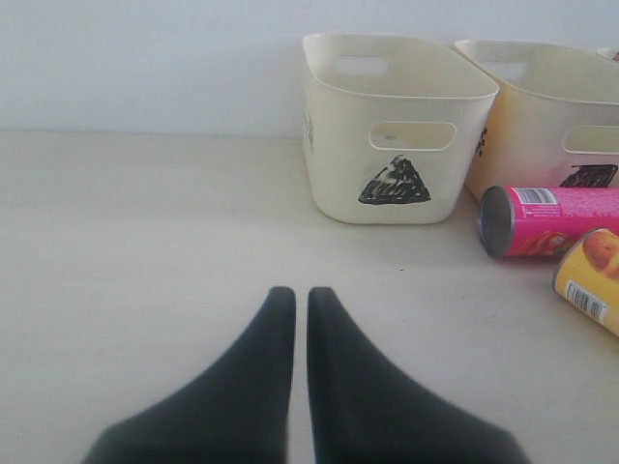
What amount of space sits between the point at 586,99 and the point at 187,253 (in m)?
0.507

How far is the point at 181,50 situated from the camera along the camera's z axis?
0.605 meters

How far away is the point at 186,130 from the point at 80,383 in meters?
0.416

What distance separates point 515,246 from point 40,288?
0.408 metres

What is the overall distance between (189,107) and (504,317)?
0.469 m

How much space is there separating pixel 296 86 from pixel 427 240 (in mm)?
290

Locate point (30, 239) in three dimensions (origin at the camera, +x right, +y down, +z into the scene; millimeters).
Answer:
(-258, 27, 448)

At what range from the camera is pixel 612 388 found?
0.339m

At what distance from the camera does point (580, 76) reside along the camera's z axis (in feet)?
1.968

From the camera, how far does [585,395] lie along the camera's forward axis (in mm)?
332

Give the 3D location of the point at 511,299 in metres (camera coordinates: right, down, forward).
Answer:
(0.176, 0.076, 0.414)

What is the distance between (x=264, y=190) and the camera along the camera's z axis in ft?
1.815

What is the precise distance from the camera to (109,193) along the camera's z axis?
52.6cm

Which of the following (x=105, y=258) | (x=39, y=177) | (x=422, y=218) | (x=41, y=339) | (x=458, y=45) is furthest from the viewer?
(x=458, y=45)

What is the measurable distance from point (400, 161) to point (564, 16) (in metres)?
0.363

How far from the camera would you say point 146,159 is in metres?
0.600

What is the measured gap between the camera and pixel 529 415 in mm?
316

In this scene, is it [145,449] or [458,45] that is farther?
[458,45]

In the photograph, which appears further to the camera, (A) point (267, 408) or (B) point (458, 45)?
(B) point (458, 45)

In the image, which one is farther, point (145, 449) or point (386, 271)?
point (386, 271)

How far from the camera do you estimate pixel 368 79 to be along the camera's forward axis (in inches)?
25.41

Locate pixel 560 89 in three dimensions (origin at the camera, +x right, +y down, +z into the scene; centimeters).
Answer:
(32.9, -15.7, 62.5)

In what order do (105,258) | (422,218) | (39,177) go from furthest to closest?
(39,177), (422,218), (105,258)
